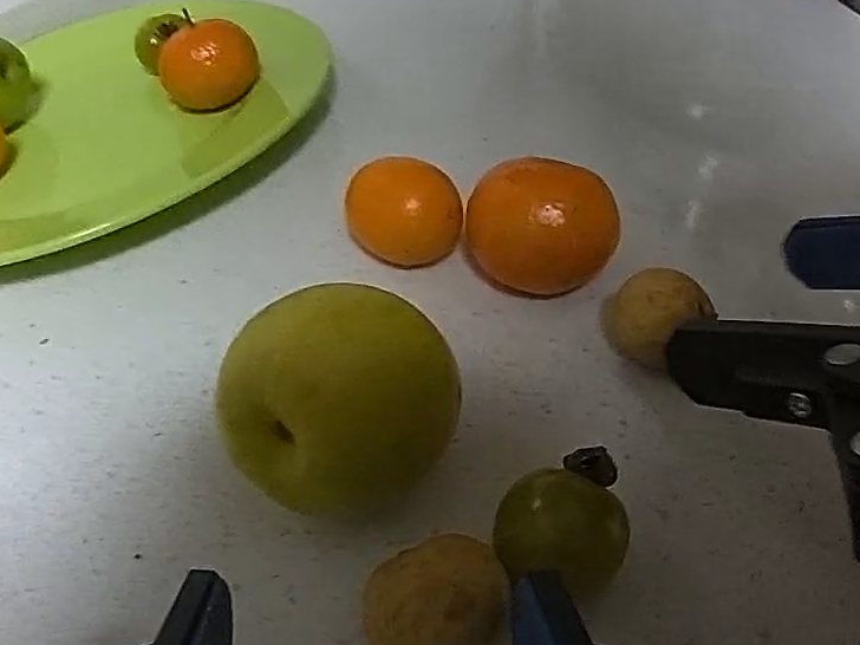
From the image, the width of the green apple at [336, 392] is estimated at five centimetres.
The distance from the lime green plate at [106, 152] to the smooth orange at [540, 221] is nineteen centimetres.
